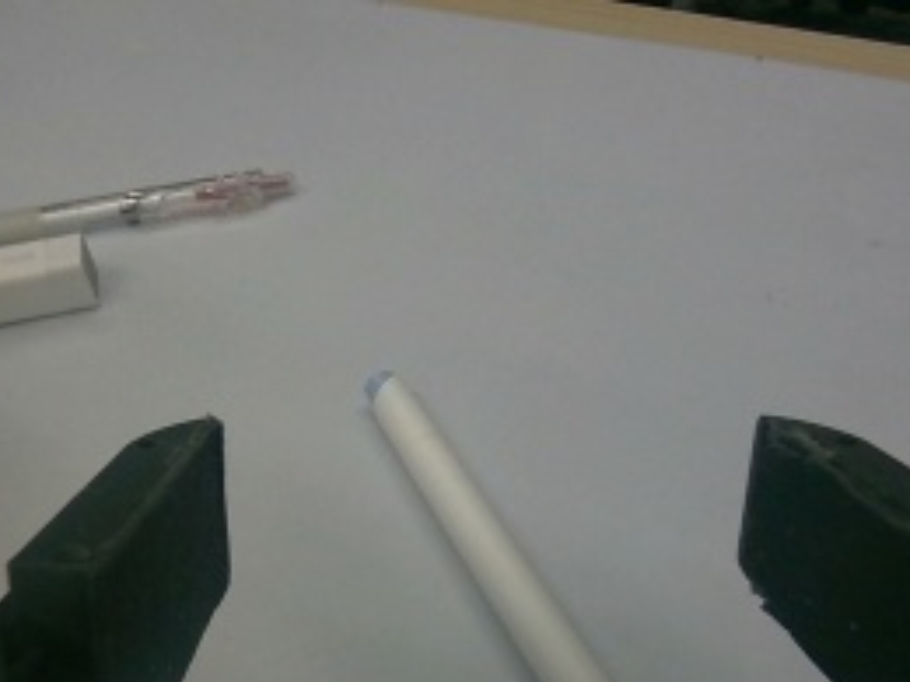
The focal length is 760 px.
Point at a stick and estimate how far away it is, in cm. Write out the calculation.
Location: (516, 606)
Edge pixels: (509, 632), (555, 601)
Span in pixels = sqrt((555 - 509)^2 + (632 - 601)^2) = 55 px
Physical span ≈ 1.3 cm
Depth = focal length * physical span / span in pixels = 760 * 1.3 / 55 = 18.0 cm
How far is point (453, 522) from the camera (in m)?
0.194
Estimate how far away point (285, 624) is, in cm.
18.4
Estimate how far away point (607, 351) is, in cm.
23.7
